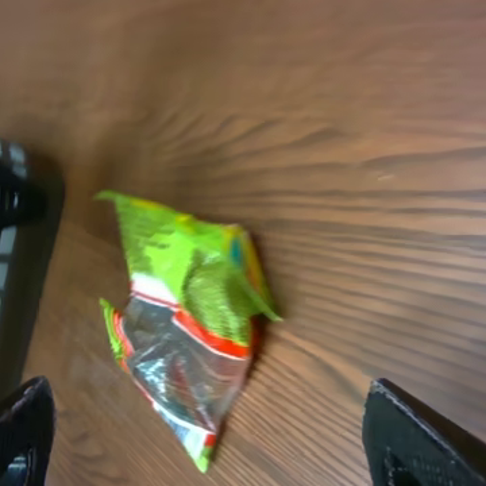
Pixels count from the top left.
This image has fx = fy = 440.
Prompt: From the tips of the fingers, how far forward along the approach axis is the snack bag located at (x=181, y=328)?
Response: 136mm

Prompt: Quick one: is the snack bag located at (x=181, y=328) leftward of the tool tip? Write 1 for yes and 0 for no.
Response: 1

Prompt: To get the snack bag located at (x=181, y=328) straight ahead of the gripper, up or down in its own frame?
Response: down

